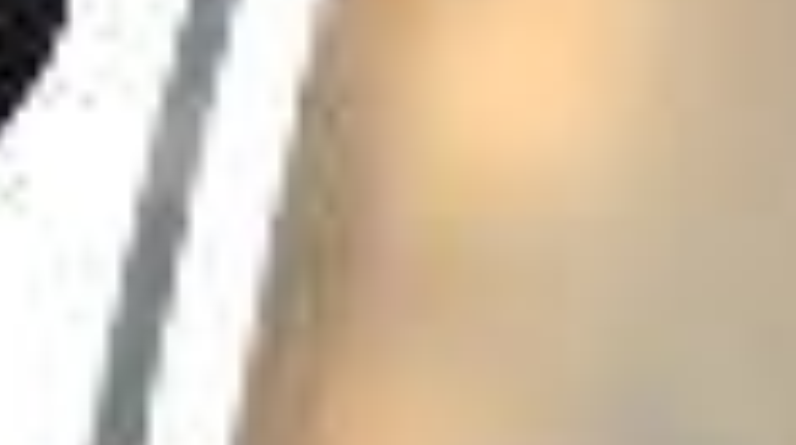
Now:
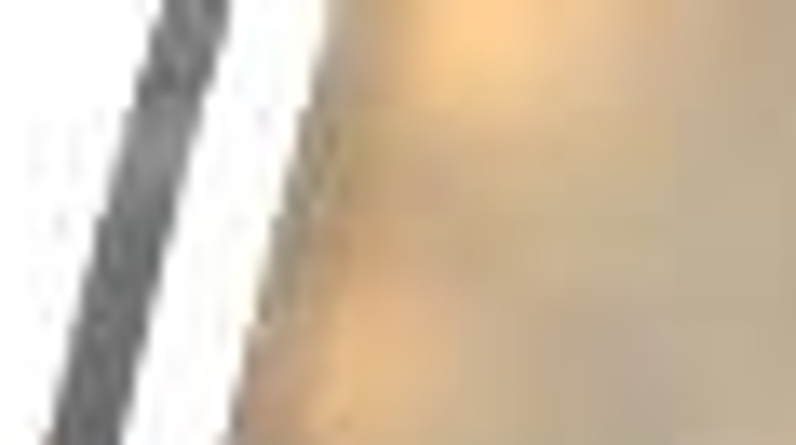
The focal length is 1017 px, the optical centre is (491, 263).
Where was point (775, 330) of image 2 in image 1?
[757, 365]
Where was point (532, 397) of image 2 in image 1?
[525, 440]
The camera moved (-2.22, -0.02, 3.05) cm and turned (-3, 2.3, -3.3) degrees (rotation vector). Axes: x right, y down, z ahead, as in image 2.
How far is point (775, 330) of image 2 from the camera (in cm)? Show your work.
Same point in image 1: (757, 365)
Lens distortion: small
With the camera's turn undone = (757, 365) rotated by (3, -2.3, 3.3) degrees = (708, 325)
Disparity in x = 708 - 775 = -67 px
Pixels from centre = 708 - 491 = 217 px
Depth = (focal length · move right - pixels from centre · move ahead) / disparity = (1017 · (-2.22) - 217 · 3.05) / (-67) = (-2257.74 - 661.85) / (-67) = -2919.59 / (-67) = 43.6 cm
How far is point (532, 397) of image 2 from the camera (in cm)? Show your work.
Same point in image 1: (525, 440)
Lens distortion: small
With the camera's turn undone = (525, 440) rotated by (3, -2.3, 3.3) degrees = (475, 386)
Disparity in x = 475 - 532 = -57 px
Pixels from centre = 475 - 491 = -16 px
Depth = (focal length · move right - pixels from centre · move ahead) / disparity = (1017 · (-2.22) - (-16) · 3.05) / (-57) = (-2257.74 - (-48.8)) / (-57) = -2208.94 / (-57) = 38.8 cm
